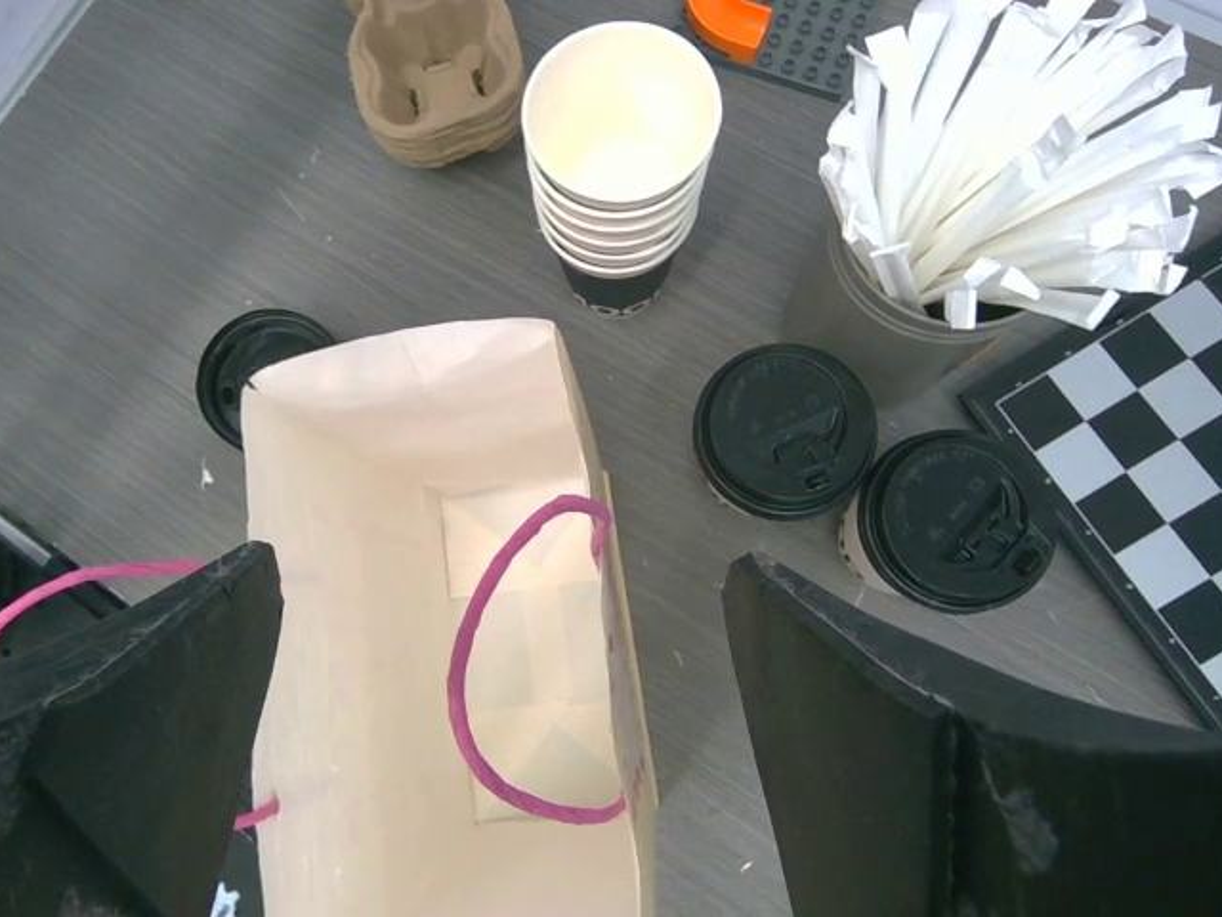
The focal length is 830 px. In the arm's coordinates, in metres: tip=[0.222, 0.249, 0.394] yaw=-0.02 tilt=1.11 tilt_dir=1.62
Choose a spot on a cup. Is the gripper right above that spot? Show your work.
Cup: at (946, 543)
Spot straight below the gripper: (586, 638)
Gap right in the image ≈ 0.175 m
Gap up in the image ≈ 0.040 m
Image right, in the arm's axes = (cos(yaw), sin(yaw)) = (cos(-0.02), sin(-0.02)) = (1.000, -0.020)
Image up, in the arm's axes = (-sin(yaw), cos(yaw)) = (0.020, 1.000)
Move = gap right · image right + gap up · image up = 0.175 · (1.000, -0.020) + 0.040 · (0.020, 1.000) = (0.176, 0.037) m
Target = tip + move = (0.222, 0.249) + (0.176, 0.037) = (0.398, 0.286) m
Length of the move = √(0.176² + 0.037²) = 0.180 m
Lined up (within 0.02 m)? 0.180 ≥ 0.02, so no
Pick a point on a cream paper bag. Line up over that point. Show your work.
Cream paper bag: at (417, 434)
Spot straight below the gripper: (586, 638)
Gap right in the image ≈ -0.068 m
Gap up in the image ≈ 0.085 m
Image right, in the arm's axes = (cos(yaw), sin(yaw)) = (cos(-0.02), sin(-0.02)) = (1.000, -0.020)
Image up, in the arm's axes = (-sin(yaw), cos(yaw)) = (0.020, 1.000)
Move = gap right · image right + gap up · image up = -0.068 · (1.000, -0.020) + 0.085 · (0.020, 1.000) = (-0.066, 0.086) m
Target = tip + move = (0.222, 0.249) + (-0.066, 0.086) = (0.156, 0.335) m
Length of the move = √((-0.066)² + 0.086²) = 0.108 m
Lined up before the move (within 0.02 m)? 0.108 ≥ 0.02, so no
